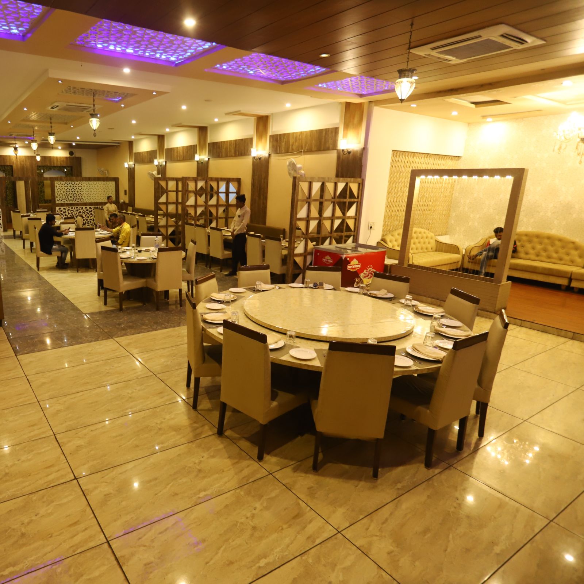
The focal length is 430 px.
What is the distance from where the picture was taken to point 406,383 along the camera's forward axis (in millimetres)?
3213

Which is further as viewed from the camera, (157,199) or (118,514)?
(157,199)

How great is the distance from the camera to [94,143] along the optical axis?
19.1m

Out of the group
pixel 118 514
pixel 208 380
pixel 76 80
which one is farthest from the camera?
pixel 76 80

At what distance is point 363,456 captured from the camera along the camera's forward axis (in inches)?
118

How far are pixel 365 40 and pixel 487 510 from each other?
12.7 ft

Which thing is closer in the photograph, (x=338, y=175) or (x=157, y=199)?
(x=338, y=175)

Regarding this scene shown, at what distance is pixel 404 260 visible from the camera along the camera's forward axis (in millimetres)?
7332

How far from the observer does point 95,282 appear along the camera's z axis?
7.61 m

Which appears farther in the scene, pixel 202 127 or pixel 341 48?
pixel 202 127

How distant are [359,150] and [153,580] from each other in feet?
23.7

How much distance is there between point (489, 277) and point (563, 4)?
4.03 metres

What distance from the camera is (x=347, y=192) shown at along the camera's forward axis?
7.58m

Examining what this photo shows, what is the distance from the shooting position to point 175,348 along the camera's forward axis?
4.69 m

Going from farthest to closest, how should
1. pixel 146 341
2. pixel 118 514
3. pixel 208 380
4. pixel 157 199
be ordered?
pixel 157 199 > pixel 146 341 > pixel 208 380 > pixel 118 514

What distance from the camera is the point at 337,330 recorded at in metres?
3.26

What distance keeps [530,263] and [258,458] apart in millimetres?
7454

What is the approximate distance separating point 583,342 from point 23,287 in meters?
8.36

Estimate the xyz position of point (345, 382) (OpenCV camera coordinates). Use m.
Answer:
(0.32, 0.54, 2.58)

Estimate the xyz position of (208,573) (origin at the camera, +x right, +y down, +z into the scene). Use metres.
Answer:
(-0.39, 1.33, 2.04)

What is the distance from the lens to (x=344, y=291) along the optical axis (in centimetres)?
466

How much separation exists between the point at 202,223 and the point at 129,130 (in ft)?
18.4

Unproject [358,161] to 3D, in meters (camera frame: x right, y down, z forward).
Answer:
(1.20, -2.36, 7.82)
